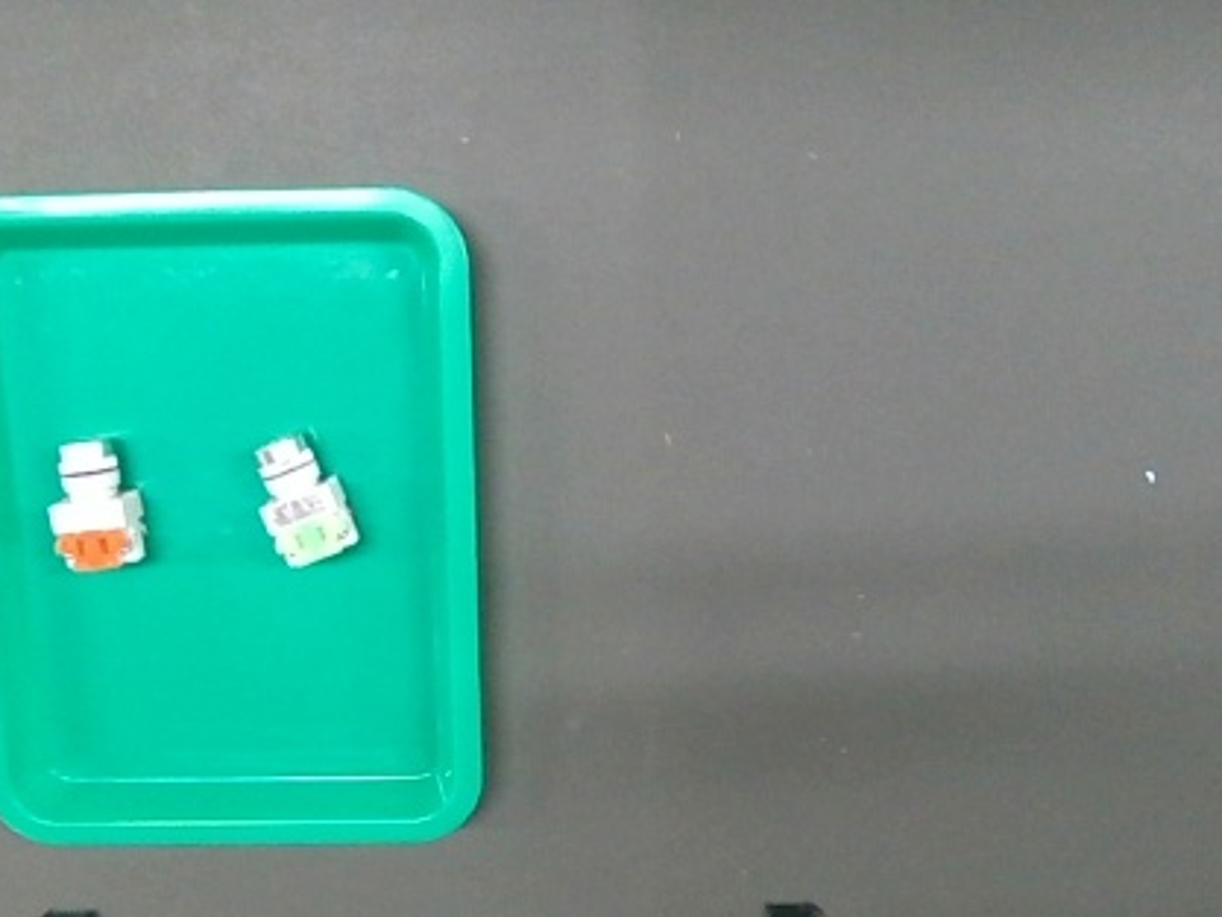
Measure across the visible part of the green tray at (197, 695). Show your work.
Physical size ≈ 33.1 cm
Edge pixels: (191, 195), (208, 842)
Size in pixels = √((208 − 191)² + (842 − 195)²) = 647 px
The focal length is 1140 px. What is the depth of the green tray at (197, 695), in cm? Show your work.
Depth = focal length × physical size / size in pixels = 1140 × 33.1 / 647 = 58.3 cm
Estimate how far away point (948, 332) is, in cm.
56.3
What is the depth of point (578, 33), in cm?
53.3
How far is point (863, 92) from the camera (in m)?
0.537
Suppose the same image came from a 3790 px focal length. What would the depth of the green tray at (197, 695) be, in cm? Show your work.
Depth = focal length × physical size / size in pixels = 3790 × 33.1 / 647 = 193.9 cm
